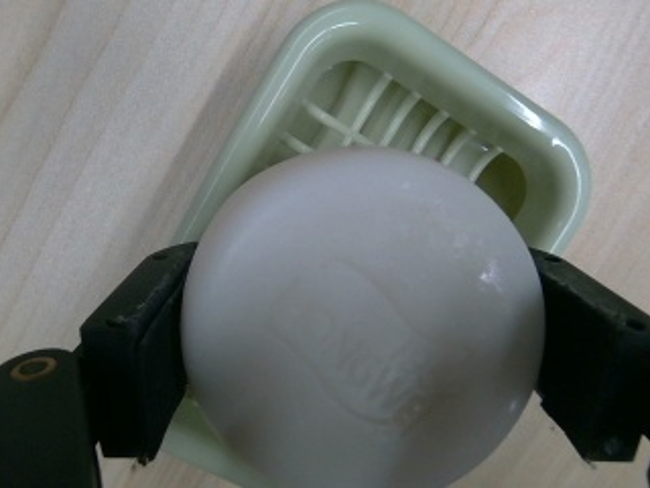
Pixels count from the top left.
Estimate the distance from the camera to the round white soap bar @ <364, 326>. Roughly is fine.
0.07 m.

Tell me the distance from the camera to the surface at <476, 283>. Roughly is fine.
0.07 m.

Can you see whether the surface at <41, 336> or the surface at <78, 381> is farther from the camera?
The surface at <41, 336>.

